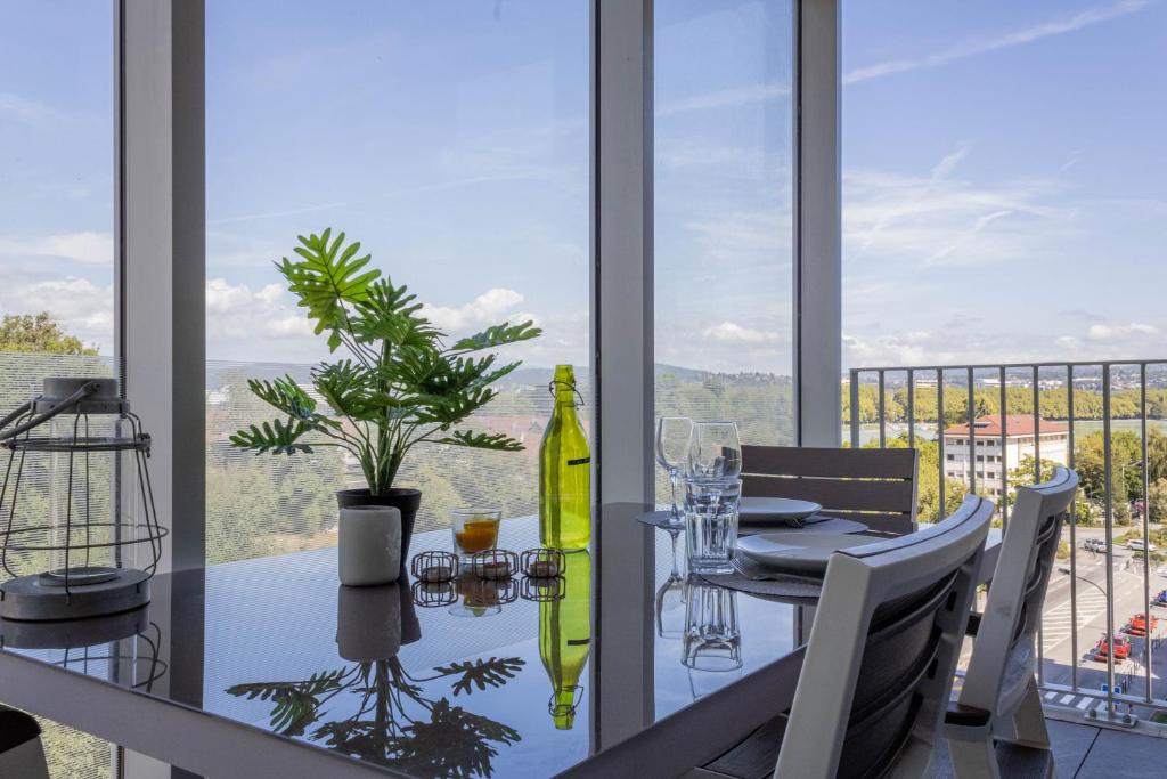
What's the distance from my viewpoint to the green glass bottle at pixel [565, 473]? Roughly is fine. Use a full sentence.
Answer: Seen from the camera, the green glass bottle at pixel [565, 473] lies at a depth of 2.2 meters.
From the camera, how far is point [1131, 548]? Roughly is fine. Use a full sentence.
Answer: Relative to the camera, point [1131, 548] sits at a depth of 4.1 meters.
Looking at this photo, what's the depth of the metal railing bar at pixel [1110, 545]? Roughly is fine. Use a full sentence.
Answer: The metal railing bar at pixel [1110, 545] has a depth from the camera of 4.0 meters.
Find the depth of the stemmed glass at pixel [674, 455]. Roughly is fine. Use a full sentence.
Answer: The stemmed glass at pixel [674, 455] has a depth from the camera of 2.2 meters.
Work out how far the tumbler glass at pixel [711, 525] is from the camera's viewpoint. Roughly is fine. Use a full sentence.
Answer: The range from the camera to the tumbler glass at pixel [711, 525] is 2.0 meters.
Need depth of point [833, 291] from the camera. Roughly is fine. Use a full sentence.
Answer: The estimated depth of point [833, 291] from the camera is 4.5 meters.
